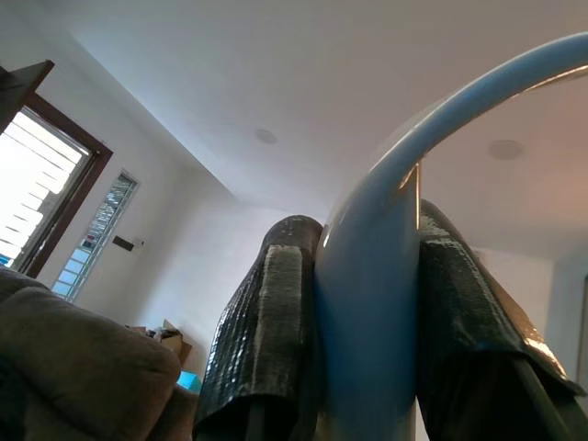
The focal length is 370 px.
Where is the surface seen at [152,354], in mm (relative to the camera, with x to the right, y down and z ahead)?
(-328, 324, 868)

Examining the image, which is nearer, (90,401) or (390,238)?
(390,238)

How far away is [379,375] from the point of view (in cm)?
6.8

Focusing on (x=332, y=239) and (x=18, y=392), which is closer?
(x=332, y=239)

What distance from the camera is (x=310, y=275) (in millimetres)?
69

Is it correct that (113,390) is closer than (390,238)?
No

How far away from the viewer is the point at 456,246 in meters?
0.065

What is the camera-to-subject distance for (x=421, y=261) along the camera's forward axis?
65 mm

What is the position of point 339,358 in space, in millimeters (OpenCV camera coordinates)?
(9, 26, 68)

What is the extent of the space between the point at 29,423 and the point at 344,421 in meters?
1.010

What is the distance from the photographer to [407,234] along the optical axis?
0.063 m

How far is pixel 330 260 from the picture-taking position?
0.068 meters

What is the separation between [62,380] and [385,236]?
1034 millimetres

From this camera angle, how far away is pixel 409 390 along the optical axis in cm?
6.7

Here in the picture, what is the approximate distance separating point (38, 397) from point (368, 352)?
1061 mm

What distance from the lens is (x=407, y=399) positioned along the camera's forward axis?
0.067m

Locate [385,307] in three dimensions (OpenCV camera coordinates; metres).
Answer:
(0.017, 0.016, 0.065)

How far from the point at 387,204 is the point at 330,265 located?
0.015 meters

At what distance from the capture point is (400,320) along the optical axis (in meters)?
0.066
